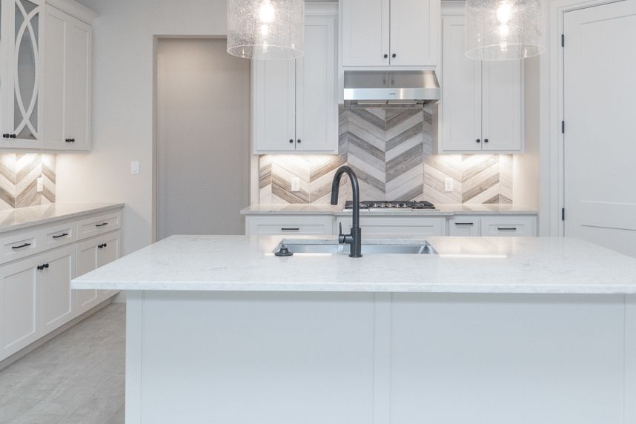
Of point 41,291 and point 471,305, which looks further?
point 41,291

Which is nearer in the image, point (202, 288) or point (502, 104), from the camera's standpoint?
point (202, 288)

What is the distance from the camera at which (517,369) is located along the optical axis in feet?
7.32

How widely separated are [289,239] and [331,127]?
1.98 metres

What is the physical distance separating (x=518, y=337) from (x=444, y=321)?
11.1 inches

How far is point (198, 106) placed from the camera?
568 cm

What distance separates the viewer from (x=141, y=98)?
16.0ft

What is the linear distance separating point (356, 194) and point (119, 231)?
3.18m

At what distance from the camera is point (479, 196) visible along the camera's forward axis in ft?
15.9

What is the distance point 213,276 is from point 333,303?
1.65 ft

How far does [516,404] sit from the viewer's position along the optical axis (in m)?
2.25

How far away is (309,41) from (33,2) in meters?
2.01

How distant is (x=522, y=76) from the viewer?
173 inches

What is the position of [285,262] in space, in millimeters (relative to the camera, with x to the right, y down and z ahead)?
(-126, 185, 2280)

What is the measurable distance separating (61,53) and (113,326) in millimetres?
2091

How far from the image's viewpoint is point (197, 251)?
2.49m

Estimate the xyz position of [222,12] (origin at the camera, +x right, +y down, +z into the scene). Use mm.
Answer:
(-814, -1695, 4752)

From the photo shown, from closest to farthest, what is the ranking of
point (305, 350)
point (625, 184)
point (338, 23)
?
point (305, 350), point (625, 184), point (338, 23)

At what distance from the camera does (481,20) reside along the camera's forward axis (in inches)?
84.7

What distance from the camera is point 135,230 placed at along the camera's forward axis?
16.4ft

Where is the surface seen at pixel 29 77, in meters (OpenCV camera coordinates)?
(-1.99, -0.94, 3.96)

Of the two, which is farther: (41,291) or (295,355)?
(41,291)

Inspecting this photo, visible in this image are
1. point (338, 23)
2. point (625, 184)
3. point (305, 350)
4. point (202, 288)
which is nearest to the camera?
point (202, 288)
